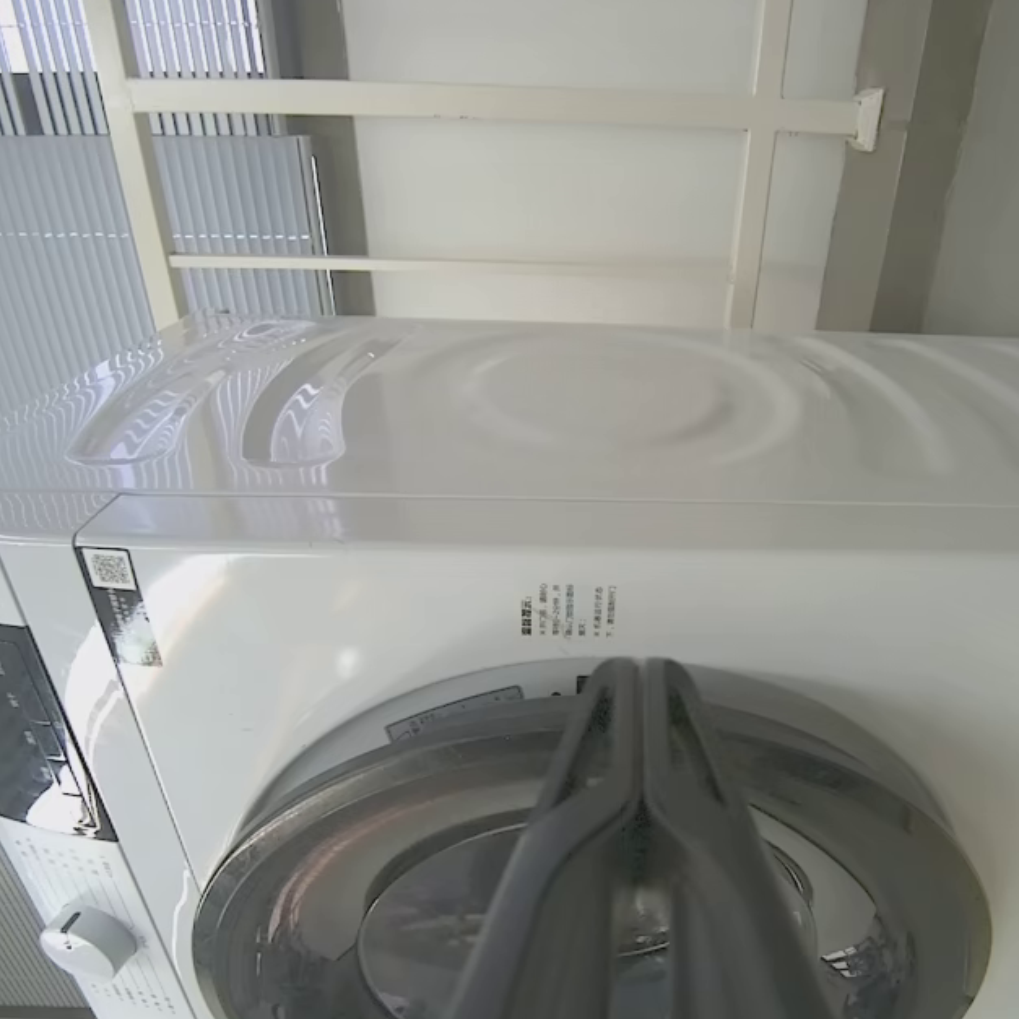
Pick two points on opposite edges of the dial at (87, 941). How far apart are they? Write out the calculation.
Actual size ≈ 4.9 cm
Endpoints: (60, 916), (119, 969)
Size in pixels = √((119 - 60)² + (969 - 916)²) = 79 px
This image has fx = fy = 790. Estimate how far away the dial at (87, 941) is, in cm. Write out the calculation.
Depth = focal length · actual size / size in pixels = 790 · 4.9 / 79 = 49.0 cm
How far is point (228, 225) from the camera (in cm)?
101.0
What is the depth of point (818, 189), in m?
1.022
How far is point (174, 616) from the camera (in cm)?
36.7
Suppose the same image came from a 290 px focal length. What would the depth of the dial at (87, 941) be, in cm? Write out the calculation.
Depth = focal length · actual size / size in pixels = 290 · 4.9 / 79 = 18.0 cm
